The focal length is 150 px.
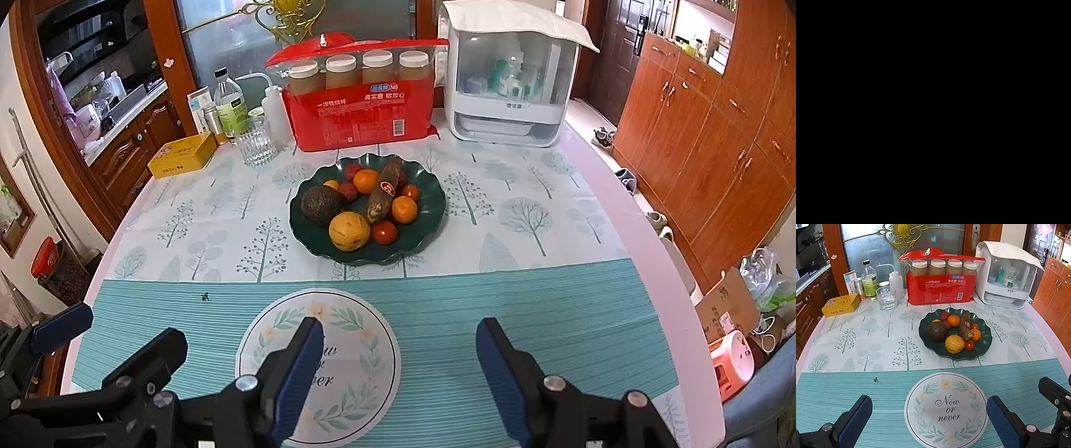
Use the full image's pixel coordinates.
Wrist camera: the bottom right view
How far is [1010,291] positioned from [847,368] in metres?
0.70

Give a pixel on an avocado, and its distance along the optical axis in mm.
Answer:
(937,331), 417 mm

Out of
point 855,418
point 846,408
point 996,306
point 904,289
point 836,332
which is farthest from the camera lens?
point 904,289

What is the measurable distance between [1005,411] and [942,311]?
48.7 centimetres

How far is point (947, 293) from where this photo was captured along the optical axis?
0.59m

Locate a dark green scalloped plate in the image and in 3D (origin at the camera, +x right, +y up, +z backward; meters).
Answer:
(985, 340), at (0.167, -0.012, -0.448)

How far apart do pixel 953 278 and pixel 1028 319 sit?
41.3 cm

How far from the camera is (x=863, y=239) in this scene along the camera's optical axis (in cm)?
53.9

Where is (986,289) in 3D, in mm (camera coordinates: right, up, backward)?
(232, 208, -585)

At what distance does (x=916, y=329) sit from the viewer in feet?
1.64

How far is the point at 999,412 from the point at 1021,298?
0.67 metres

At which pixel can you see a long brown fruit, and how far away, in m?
(965,325), 0.443 m

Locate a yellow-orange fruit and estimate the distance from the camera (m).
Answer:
[954,344], 0.391 m

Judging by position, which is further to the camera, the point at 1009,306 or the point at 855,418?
the point at 1009,306

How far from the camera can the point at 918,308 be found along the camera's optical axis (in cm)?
59.4

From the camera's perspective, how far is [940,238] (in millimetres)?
606

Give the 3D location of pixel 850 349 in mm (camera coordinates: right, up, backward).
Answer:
(-274, -39, -425)

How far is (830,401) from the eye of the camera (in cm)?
29.1

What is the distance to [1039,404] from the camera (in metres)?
0.30

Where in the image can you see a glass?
(887, 299)

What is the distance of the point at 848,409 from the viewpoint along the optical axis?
0.933ft

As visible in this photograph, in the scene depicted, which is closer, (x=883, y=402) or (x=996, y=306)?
(x=883, y=402)

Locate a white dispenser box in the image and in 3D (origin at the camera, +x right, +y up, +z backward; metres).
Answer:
(1006, 277), at (0.325, 0.271, -0.553)
